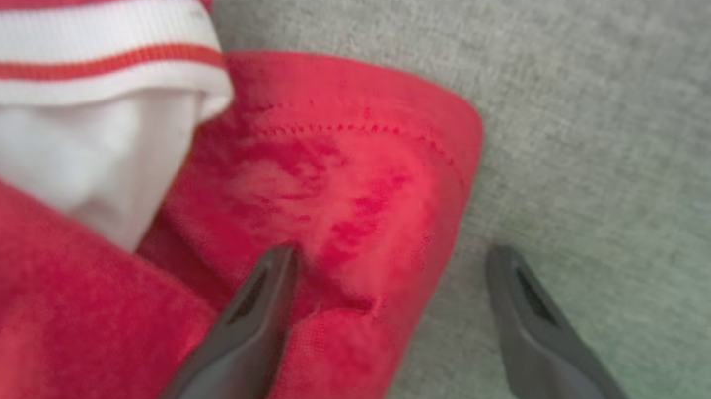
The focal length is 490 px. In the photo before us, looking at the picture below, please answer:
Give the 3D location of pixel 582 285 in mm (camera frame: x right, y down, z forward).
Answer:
(43, 16, 88)

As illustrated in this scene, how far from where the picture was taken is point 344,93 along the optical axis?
91 millimetres

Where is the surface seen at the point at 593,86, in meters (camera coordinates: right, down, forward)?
(0.043, -0.021, 0.086)

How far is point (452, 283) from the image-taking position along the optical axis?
94 mm

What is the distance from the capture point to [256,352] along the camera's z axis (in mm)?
79

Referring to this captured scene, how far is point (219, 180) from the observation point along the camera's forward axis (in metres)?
0.10

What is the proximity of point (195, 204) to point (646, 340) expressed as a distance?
0.302 feet

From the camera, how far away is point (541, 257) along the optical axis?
3.53 inches

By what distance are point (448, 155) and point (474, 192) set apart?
10 mm

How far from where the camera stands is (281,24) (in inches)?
3.91

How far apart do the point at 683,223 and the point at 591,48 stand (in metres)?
0.04

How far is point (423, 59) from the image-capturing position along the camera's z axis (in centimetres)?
9.3

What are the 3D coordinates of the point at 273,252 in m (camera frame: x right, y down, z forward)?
(-0.017, 0.011, 0.099)

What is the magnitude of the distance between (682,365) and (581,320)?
0.068 ft

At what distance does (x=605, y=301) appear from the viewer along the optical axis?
0.09m

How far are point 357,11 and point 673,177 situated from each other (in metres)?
0.07

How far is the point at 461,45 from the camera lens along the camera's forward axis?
9.1cm

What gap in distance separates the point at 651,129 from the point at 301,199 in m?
0.07
